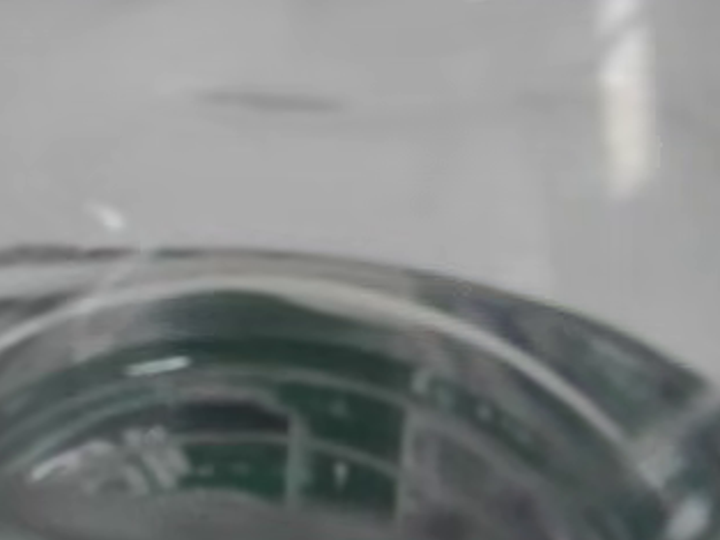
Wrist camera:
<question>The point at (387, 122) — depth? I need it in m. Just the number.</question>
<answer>0.356</answer>
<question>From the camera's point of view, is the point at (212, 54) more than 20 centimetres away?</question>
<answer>Yes</answer>
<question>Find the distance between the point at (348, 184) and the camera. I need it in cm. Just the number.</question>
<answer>32.0</answer>
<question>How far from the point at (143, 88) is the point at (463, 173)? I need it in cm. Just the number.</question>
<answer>10.7</answer>
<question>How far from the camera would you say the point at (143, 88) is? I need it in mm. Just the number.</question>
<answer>360</answer>
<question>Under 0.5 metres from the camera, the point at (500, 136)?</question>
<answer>Yes</answer>
